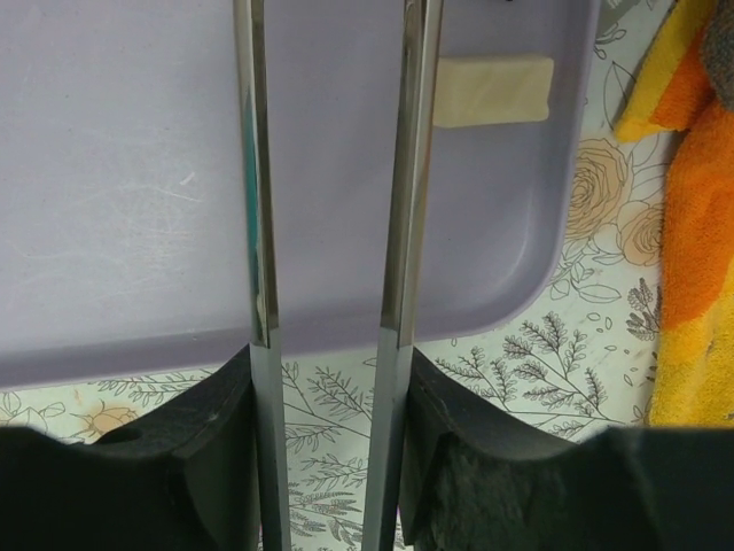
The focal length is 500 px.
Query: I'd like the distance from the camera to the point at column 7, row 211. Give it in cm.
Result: 15.3 centimeters
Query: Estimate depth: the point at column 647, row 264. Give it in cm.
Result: 21.3 centimeters
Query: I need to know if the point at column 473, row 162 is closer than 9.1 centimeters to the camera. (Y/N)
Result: N
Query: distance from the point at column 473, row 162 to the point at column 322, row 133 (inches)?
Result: 2.1 inches
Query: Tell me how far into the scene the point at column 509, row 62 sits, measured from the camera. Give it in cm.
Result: 15.1 centimeters
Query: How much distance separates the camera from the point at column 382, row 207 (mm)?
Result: 177 millimeters
